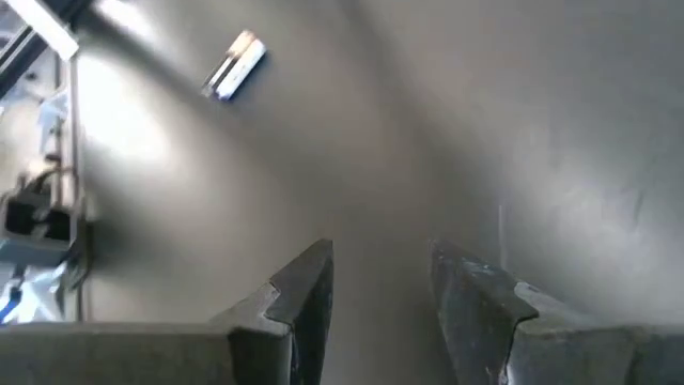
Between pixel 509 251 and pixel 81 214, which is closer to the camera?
pixel 509 251

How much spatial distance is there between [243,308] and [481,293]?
0.153 feet

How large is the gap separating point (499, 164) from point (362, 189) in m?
0.062

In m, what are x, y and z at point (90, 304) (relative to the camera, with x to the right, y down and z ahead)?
(-0.179, 0.077, 0.243)

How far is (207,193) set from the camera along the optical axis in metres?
0.224

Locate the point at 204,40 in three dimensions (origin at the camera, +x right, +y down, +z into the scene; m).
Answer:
(-0.119, -0.133, 0.298)

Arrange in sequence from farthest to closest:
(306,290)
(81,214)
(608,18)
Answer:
(81,214), (608,18), (306,290)

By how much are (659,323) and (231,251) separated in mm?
183

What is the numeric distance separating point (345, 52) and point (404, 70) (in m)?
0.045

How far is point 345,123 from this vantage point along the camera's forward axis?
0.189m

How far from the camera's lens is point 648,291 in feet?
0.348

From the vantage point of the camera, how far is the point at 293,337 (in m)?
0.062

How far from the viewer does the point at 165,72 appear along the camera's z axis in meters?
0.311

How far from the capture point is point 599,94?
133 mm

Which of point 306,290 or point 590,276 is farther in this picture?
point 590,276

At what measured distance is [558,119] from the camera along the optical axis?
137 millimetres

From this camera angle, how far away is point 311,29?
0.766 feet

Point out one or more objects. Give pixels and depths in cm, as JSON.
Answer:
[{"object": "battery", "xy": [236, 64], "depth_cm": 24.0}]
